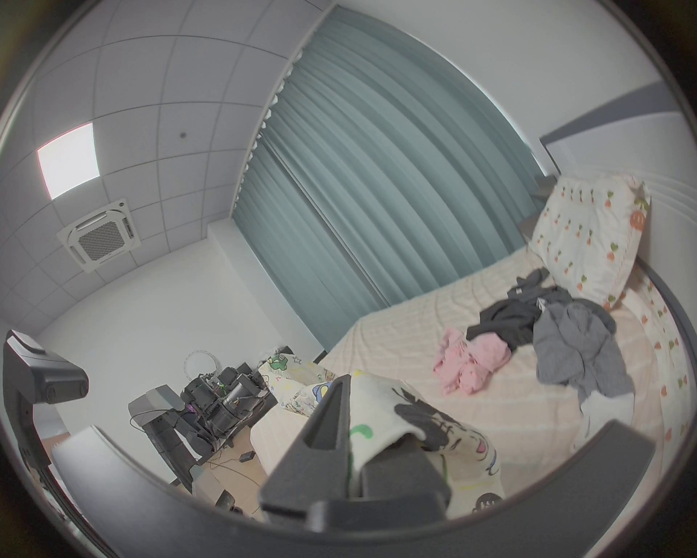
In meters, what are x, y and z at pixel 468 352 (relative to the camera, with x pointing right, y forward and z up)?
(0.364, 0.485, -0.222)

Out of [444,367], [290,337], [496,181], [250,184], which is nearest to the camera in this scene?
[444,367]

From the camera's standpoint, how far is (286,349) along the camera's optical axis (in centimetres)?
267.1

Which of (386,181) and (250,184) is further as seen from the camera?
(250,184)

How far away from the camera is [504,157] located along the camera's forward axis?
34.87 inches

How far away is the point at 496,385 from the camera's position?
1.280 feet

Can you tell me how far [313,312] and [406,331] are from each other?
1882 millimetres

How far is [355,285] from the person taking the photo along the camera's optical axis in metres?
2.026

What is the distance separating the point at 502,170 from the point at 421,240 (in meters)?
0.799

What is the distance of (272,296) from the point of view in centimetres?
289.7

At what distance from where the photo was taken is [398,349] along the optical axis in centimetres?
94.0

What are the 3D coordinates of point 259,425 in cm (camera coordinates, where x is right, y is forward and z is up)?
(-62.0, 103.3, -102.7)

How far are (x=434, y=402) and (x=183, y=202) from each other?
3176mm

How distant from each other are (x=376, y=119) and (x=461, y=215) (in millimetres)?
980

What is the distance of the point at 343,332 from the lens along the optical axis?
99.00 inches

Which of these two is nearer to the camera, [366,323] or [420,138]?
[420,138]

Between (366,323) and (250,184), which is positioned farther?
(250,184)

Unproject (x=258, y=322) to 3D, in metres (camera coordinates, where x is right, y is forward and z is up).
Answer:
(-1.466, 2.858, -0.714)

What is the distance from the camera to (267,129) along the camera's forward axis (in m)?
1.737

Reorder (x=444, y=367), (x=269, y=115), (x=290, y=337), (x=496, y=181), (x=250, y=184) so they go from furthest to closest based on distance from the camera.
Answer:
(x=290, y=337) > (x=250, y=184) > (x=269, y=115) > (x=496, y=181) > (x=444, y=367)

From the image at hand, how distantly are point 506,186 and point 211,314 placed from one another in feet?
12.249

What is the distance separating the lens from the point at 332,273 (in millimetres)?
2145

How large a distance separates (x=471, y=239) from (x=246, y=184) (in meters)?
2.861
